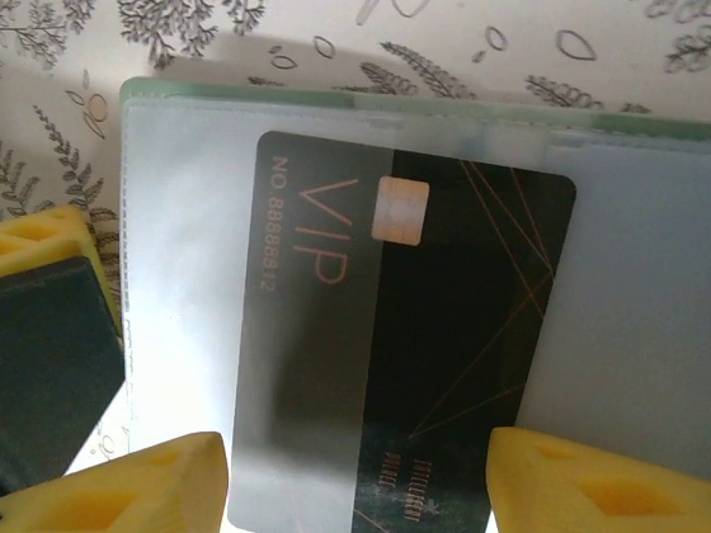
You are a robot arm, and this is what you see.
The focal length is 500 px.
3D dist the credit card near <450, 315> to pixel <117, 17>: 4 inches
the credit card near <450, 315> range from camera: 4 inches
pixel <234, 107> camera depth: 4 inches
pixel <644, 253> or pixel <236, 489> in front: pixel <644, 253>
pixel <117, 17> depth value: 5 inches
pixel <649, 504> / pixel <234, 107> distance: 4 inches
distance from pixel <236, 489> to pixel <332, 377>: 2 inches
